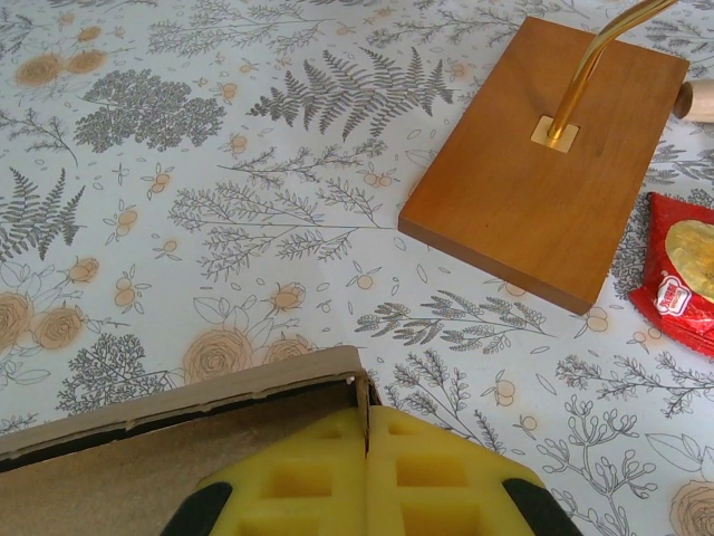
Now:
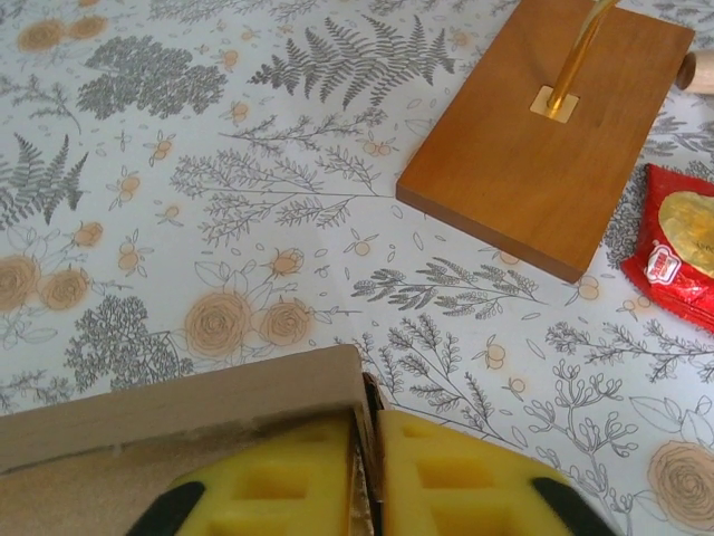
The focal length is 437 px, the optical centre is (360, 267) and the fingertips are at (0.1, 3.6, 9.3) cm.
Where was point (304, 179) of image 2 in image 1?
[304, 211]
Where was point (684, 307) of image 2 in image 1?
[696, 339]
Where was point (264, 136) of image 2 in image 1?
[264, 168]
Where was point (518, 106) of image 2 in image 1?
[518, 136]
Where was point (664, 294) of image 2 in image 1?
[675, 325]
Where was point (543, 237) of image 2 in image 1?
[549, 268]
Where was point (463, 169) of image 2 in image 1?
[466, 200]
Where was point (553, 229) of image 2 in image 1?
[559, 260]
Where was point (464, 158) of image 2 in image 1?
[467, 188]
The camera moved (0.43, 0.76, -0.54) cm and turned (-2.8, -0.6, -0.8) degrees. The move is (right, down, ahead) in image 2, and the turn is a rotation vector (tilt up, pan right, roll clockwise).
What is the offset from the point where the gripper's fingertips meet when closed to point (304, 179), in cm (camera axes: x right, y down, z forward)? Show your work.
Same point in image 1: (304, 211)
Lens distortion: small
Without the rotation = (304, 211) rotated by (2.8, 0.6, 0.8) degrees = (309, 188)
Parallax in y = 188 − 179 = 9 px, too small to triangulate
Estimated depth ≈ 29.5 cm
Right of the camera = (x − centre x) × depth ÷ focal length = (304 − 360) × 29.5 ÷ 437 = -3.8 cm
Down from the camera = (y − centre y) × depth ÷ focal length = (179 − 267) × 29.5 ÷ 437 = -5.9 cm
From the fingertips = (right, down, depth) − fingertips = (-3.8, -5.9, 29.5) − (0.1, 3.6, 9.3) = (-3.9, -9.5, 20.2) cm
Between the fingers? no
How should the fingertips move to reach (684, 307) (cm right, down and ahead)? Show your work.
Same point in image 1: (696, 339)
Lens distortion: small
Without the rotation = (696, 339) rotated by (2.8, 0.6, 0.8) degrees = (700, 322)
Parallax in x = 700 − 684 = 16 px
Pixels from centre = 700 − 360 = 340 px
Depth = (focal length × move right − pixels from centre × move ahead) ÷ parallax = (437 × 0.43 − 340 × (-0.54)) ÷ 16 = (187.91 − (-183.6)) ÷ 16 = 371.51 ÷ 16 = 23.2 cm
Right of the camera ≈ 17.5 cm
Down from the camera ≈ 2.2 cm
From the fingertips = (right, down, depth) − fingertips = (17.5, 2.2, 23.2) − (0.1, 3.6, 9.3) = (17.4, -1.4, 13.9) cm
Between the fingers? no
